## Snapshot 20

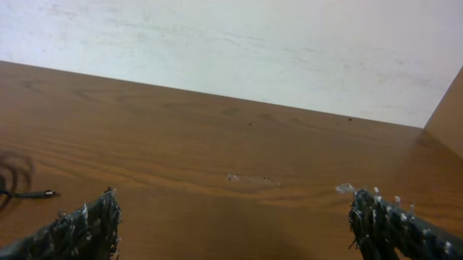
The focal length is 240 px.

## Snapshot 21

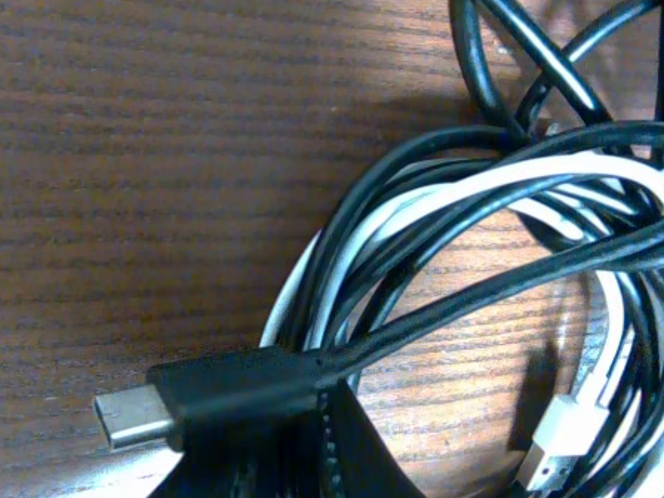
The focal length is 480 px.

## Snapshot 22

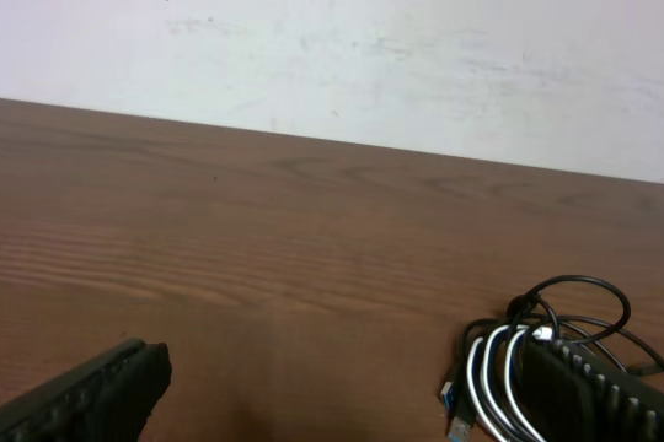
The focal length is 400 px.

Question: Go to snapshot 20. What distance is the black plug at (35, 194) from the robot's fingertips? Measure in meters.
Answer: about 0.290 m

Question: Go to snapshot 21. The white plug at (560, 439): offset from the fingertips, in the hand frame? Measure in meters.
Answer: right by 0.067 m, down by 0.024 m, forward by 0.012 m

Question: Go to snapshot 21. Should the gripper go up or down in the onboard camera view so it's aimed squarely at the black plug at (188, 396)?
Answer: up

